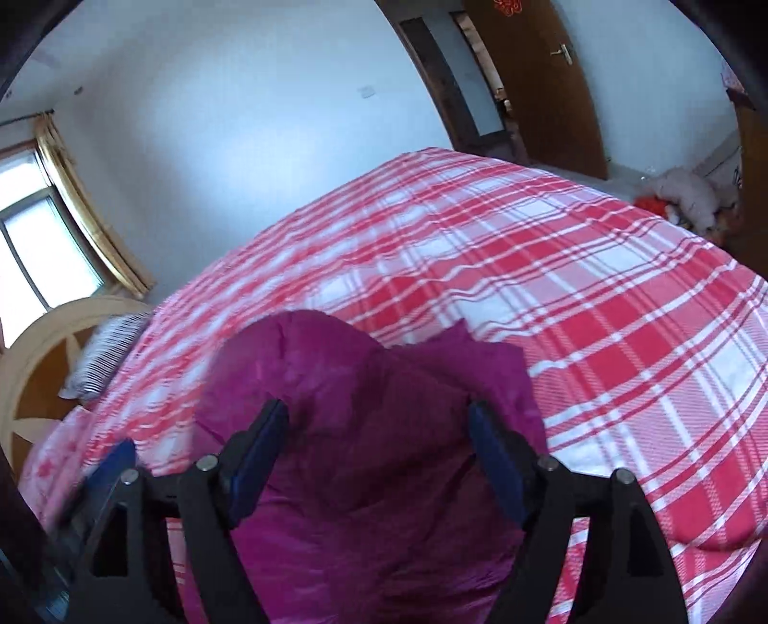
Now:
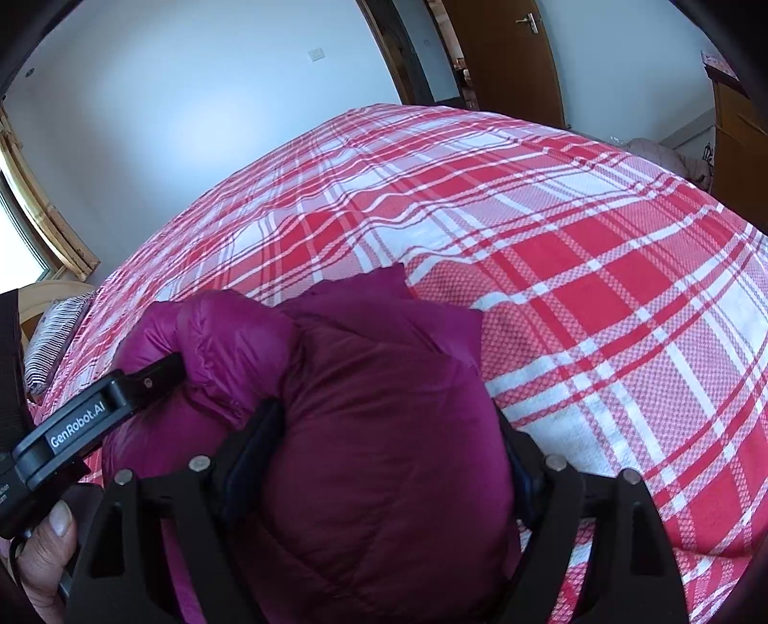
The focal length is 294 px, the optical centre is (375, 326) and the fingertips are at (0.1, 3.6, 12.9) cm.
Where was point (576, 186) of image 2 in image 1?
[611, 262]
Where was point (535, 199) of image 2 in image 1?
[578, 278]
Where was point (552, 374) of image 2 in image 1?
[579, 417]
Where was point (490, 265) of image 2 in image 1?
[542, 338]
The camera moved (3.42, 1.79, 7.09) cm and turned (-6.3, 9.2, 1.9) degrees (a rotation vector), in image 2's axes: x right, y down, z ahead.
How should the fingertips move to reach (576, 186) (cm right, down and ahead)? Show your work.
Match in image 1: (611, 262)
Lens distortion: too large to triangulate
Depth by eye: about 18.8 cm
Right of the camera: about 17.4 cm
Down from the camera: about -12.1 cm
From the fingertips = (right, down, depth) - fingertips = (17.4, -12.1, 18.8) - (0.1, 3.6, 12.9) = (17.3, -15.7, 5.9) cm
Between the fingers? no
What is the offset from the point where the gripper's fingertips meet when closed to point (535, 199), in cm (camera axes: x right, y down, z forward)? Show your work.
Match in image 1: (578, 278)
Lens distortion: too large to triangulate
Depth by eye: about 19.3 cm
Right of the camera: about 12.8 cm
Down from the camera: about -10.1 cm
From the fingertips = (right, down, depth) - fingertips = (12.8, -10.1, 19.3) - (0.1, 3.6, 12.9) = (12.7, -13.7, 6.4) cm
Between the fingers? no
